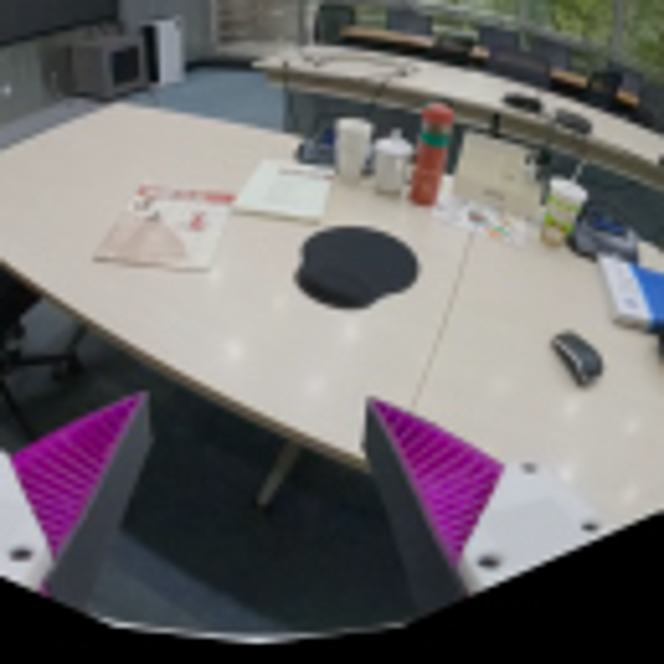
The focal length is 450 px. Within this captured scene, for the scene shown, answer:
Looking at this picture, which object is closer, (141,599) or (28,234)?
(28,234)

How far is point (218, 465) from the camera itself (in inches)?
50.46

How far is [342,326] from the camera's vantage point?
2.188 feet

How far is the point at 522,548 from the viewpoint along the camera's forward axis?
3.14 inches

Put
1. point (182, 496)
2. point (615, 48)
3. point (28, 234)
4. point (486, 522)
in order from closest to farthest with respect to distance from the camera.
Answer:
point (486, 522) → point (28, 234) → point (182, 496) → point (615, 48)

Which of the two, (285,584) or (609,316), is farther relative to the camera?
(285,584)

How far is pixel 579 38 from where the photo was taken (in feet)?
12.727

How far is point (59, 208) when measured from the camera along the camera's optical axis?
0.818 meters

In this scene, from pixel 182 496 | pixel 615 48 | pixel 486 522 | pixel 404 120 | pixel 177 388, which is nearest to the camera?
pixel 486 522

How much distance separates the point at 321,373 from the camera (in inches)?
23.56

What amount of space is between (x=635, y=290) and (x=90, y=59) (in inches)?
185.91

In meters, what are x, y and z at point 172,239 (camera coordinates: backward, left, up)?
(-0.777, 0.291, 0.165)

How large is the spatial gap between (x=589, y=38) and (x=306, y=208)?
5.309 meters

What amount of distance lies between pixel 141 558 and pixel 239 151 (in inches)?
44.94

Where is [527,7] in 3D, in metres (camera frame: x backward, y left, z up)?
(-3.857, -2.503, 3.510)

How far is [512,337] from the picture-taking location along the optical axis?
68.4 cm

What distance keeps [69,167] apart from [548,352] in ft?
3.808

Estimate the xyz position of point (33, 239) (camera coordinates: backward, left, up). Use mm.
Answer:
(-725, 576, 158)

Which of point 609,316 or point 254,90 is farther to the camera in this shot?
point 254,90

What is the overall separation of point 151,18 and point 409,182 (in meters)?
4.734

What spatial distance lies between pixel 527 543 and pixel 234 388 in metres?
0.510

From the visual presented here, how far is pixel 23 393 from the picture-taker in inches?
51.55

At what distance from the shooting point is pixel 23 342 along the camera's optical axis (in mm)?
1480
